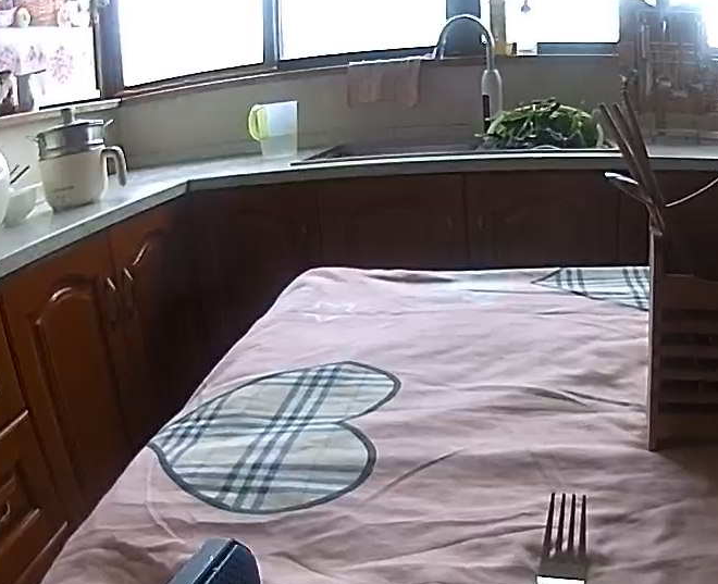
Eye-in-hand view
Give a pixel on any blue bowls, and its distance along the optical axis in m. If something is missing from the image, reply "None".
None
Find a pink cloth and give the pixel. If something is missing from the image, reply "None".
(x=452, y=460)
